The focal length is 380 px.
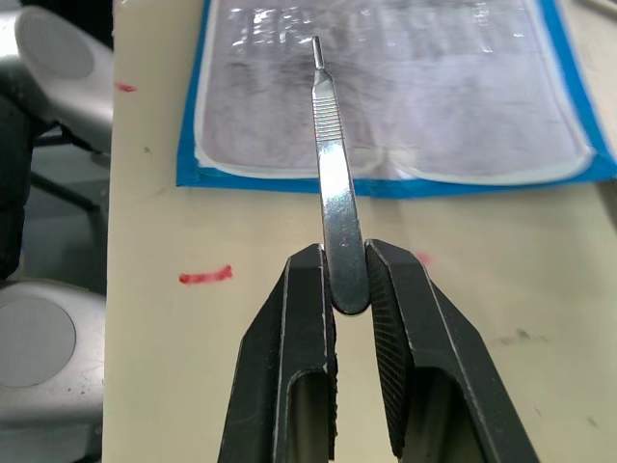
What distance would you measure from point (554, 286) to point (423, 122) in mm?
92

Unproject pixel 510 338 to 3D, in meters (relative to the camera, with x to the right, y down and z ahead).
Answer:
(0.082, 0.044, 0.155)

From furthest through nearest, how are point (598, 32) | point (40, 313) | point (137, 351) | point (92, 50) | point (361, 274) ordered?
point (92, 50)
point (40, 313)
point (598, 32)
point (137, 351)
point (361, 274)

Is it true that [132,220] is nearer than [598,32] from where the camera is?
Yes

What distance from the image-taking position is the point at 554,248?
168 millimetres

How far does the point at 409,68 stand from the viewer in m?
0.185

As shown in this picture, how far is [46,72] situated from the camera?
0.293 metres

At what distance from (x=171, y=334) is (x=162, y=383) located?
18 millimetres

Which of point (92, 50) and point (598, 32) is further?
point (92, 50)

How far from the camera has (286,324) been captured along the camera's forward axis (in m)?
0.067

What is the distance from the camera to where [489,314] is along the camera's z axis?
0.156 m

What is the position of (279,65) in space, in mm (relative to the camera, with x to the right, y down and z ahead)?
(-15, -78, 181)

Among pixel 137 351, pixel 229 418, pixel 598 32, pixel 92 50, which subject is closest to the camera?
pixel 229 418

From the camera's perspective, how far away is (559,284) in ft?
0.535

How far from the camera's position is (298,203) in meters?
0.165

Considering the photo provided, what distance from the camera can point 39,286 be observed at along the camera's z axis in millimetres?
275

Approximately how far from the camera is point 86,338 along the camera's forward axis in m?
0.272

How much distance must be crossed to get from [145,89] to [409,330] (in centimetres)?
16.7

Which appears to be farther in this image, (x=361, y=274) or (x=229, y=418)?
(x=361, y=274)

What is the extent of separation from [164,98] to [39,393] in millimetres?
218

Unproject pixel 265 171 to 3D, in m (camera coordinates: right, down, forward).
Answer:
(-0.018, -0.024, 0.160)

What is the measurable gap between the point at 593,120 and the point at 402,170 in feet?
0.321

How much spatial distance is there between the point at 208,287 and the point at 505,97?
16.3 cm
